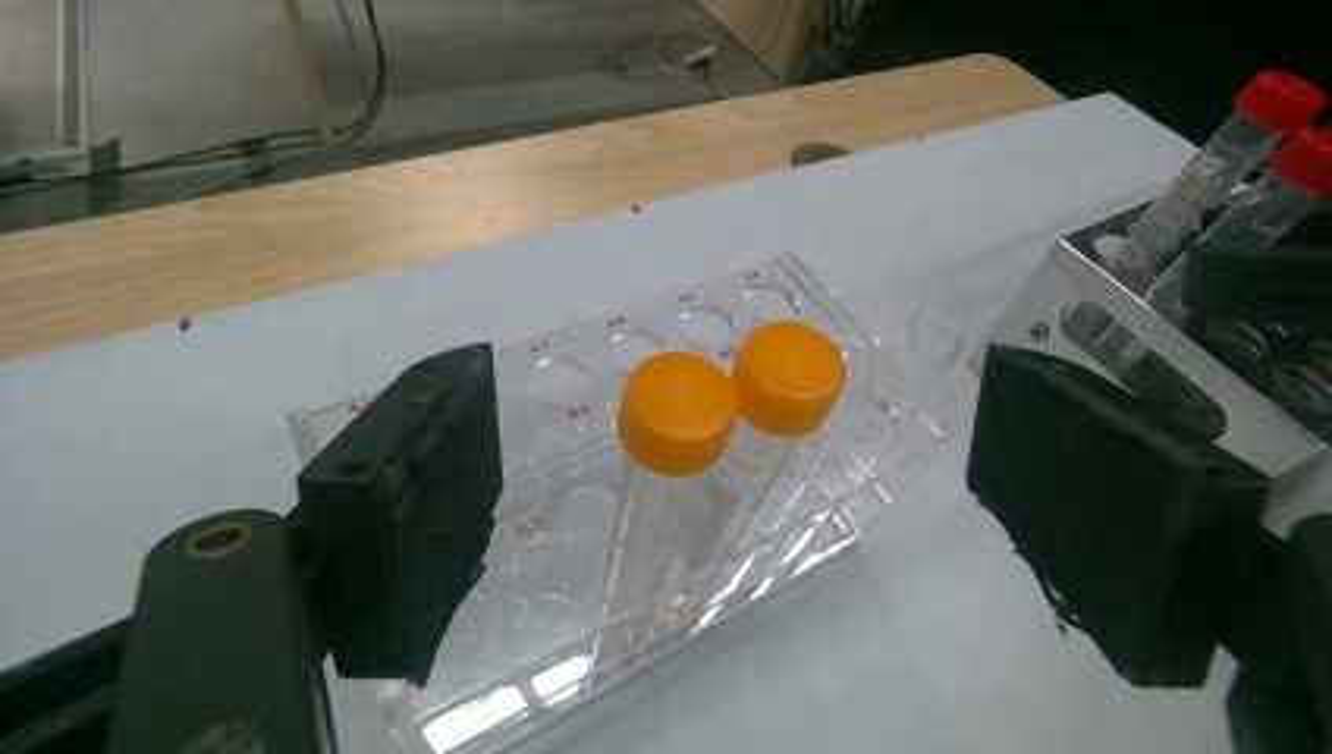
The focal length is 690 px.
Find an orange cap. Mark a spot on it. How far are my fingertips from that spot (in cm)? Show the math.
Where the fingertips would meet: pixel (723, 422), depth ~ 11.4 cm
Orange cap: pixel (676, 406), depth ~ 11.9 cm
Forward = object depth - fingertip depth = 11.9 - 11.4 = 0.5 cm
Right of the fingertips ~ -0.8 cm
Down from the fingertips ~ -0.2 cm
Total distance = sqrt(forward**2 + right**2 + down**2) = sqrt(0.5**2 + (-0.8)**2 + (-0.2)**2) = 1.0 cm
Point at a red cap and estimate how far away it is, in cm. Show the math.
Pixel: (1280, 102)
Edges: (1267, 127), (1292, 76)
Size in the image = sqrt((1292 - 1267)**2 + (127 - 76)**2) = 57 px
Actual size ~ 1.8 cm
Depth = focal length * actual size / size in the image = 690 * 1.8 / 57 = 21.8 cm
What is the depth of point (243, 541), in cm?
6.2
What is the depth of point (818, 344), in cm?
13.2
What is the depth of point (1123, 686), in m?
0.225
